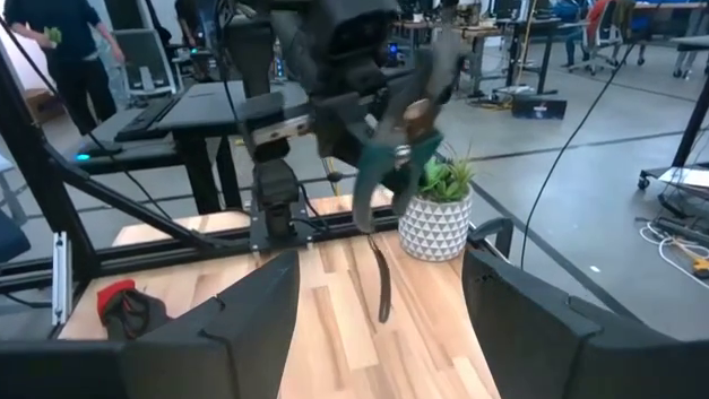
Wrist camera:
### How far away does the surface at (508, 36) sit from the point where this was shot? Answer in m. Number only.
4.74

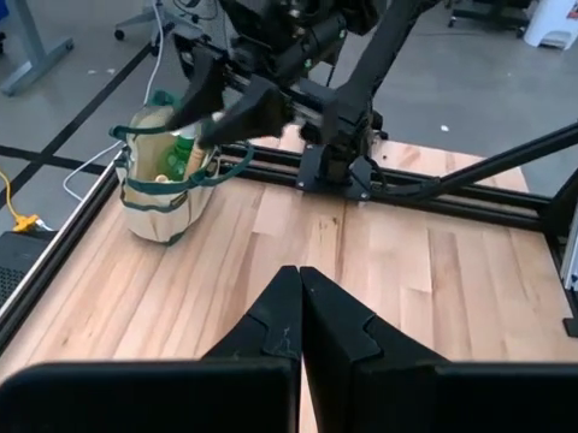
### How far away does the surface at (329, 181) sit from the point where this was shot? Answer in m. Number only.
0.67

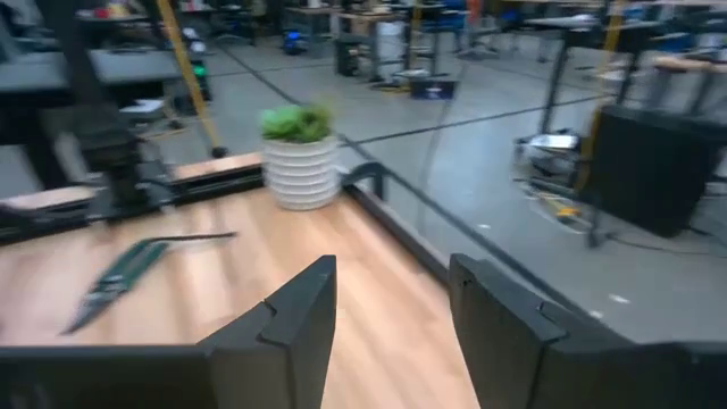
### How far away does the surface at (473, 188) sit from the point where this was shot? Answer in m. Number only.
2.53

